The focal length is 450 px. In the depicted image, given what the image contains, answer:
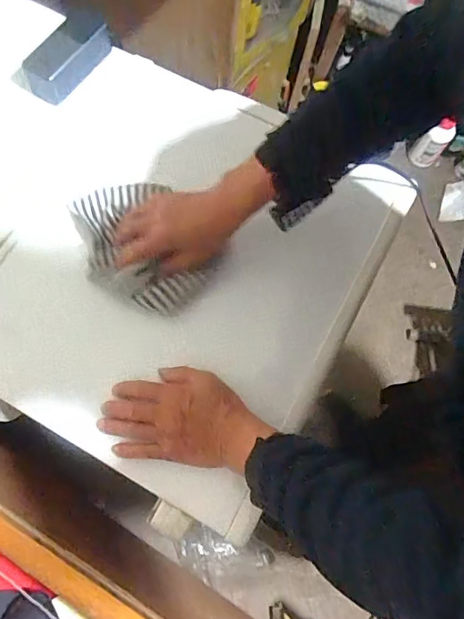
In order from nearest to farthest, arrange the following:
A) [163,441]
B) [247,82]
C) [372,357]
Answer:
[163,441], [247,82], [372,357]

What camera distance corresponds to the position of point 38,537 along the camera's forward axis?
0.523m

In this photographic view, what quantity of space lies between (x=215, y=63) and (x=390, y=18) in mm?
627

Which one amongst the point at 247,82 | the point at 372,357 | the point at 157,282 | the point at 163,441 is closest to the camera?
the point at 163,441

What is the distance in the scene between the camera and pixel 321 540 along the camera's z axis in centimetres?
34.8

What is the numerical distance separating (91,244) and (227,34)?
0.813 metres

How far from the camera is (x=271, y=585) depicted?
122.0 centimetres

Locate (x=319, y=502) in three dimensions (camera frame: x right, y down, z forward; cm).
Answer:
(6.6, 15.3, 36.1)

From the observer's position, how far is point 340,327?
1.816 feet

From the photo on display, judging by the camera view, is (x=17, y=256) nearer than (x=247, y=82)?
Yes

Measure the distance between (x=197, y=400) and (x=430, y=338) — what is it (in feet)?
3.903

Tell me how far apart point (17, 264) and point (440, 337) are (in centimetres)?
131.2

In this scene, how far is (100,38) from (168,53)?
514mm

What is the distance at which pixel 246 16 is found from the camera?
3.603ft

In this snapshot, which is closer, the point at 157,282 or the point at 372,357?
the point at 157,282

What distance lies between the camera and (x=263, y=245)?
0.814 metres

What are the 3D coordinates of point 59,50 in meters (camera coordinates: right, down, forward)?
(-0.242, -0.357, 0.610)

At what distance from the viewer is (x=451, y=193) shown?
1703 millimetres

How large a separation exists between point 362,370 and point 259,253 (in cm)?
76.0

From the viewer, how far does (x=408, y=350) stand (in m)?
1.473

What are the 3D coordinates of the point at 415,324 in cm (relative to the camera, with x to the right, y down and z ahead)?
(56.8, 5.3, 150.9)

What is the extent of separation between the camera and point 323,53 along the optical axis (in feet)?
4.820

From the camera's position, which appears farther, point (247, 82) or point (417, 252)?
point (417, 252)
